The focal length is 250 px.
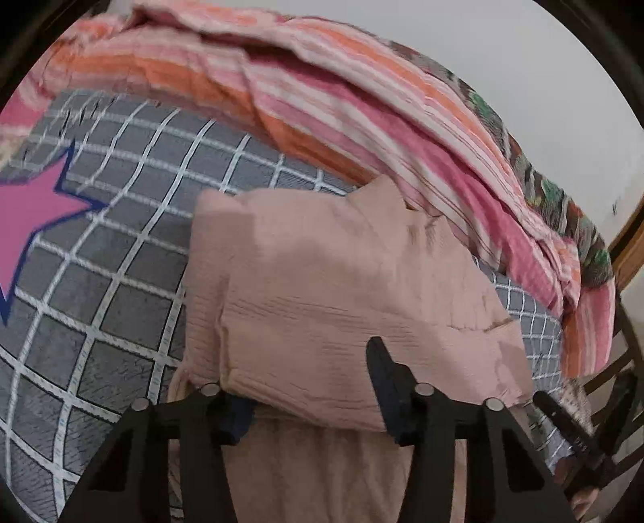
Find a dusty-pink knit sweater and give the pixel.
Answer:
(342, 282)

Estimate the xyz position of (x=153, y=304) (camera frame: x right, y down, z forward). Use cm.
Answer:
(-9.3, 1.4, 11.8)

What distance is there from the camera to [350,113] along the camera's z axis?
8.56 inches

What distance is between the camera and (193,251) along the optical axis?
0.129 meters

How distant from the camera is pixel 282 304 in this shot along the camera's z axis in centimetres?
12.3

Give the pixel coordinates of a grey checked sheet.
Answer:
(101,290)

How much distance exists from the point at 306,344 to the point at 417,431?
0.216ft

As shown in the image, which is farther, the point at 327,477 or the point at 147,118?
the point at 147,118

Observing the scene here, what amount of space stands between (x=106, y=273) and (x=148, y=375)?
0.069m

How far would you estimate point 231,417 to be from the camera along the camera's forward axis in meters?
0.070

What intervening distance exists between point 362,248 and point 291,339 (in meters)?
0.126

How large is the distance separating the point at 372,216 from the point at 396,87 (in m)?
0.154

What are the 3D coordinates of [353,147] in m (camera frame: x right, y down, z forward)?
(0.037, -0.143, 0.239)

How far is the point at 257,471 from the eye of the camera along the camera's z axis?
0.085 meters

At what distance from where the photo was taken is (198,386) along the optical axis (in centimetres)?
9.7

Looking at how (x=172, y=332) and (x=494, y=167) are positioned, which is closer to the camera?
(x=172, y=332)

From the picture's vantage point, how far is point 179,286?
135 millimetres

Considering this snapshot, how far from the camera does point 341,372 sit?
114 mm

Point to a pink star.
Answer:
(32, 217)

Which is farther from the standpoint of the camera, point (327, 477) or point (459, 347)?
point (459, 347)
